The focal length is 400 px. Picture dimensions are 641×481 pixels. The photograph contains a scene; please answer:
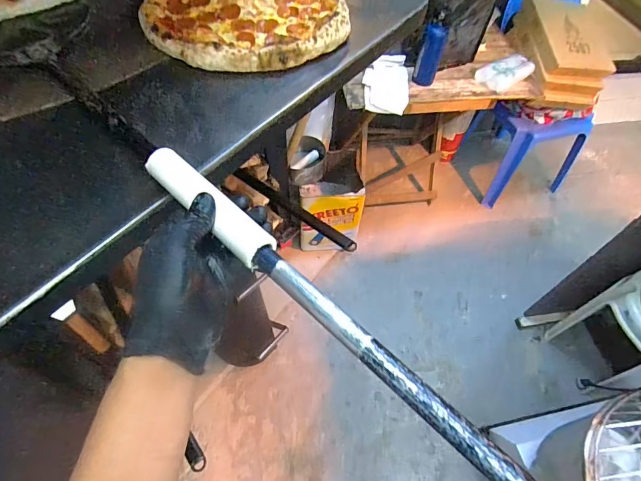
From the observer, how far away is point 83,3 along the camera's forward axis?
61.3 centimetres

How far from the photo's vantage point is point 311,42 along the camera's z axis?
0.526 metres

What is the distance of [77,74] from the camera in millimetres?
502

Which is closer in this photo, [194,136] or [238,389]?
[194,136]

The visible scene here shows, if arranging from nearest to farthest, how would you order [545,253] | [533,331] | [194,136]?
[194,136], [533,331], [545,253]

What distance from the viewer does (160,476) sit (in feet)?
0.926

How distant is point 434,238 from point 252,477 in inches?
45.18

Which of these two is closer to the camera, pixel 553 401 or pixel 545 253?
pixel 553 401

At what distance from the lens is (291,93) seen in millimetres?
506

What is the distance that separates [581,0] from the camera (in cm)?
161.7

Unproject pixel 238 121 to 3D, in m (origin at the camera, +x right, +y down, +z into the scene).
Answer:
(-0.099, -0.143, 0.478)

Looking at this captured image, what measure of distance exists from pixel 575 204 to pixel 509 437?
1319 mm

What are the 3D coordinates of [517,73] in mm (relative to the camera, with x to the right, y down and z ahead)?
(644, -546, 1296)

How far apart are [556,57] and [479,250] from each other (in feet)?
2.532

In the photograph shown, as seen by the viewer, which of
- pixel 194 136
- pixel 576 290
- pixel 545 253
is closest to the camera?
pixel 194 136

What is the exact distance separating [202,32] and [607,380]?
61.46 inches

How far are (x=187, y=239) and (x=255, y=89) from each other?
0.284m

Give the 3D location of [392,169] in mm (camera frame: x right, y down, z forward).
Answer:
(356, -352, 1967)

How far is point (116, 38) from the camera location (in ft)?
1.887

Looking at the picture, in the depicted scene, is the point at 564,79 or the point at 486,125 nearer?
the point at 564,79

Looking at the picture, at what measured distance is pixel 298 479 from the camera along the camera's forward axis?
4.134 ft

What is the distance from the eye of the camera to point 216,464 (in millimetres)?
1279

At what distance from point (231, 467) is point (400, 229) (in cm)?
115.1
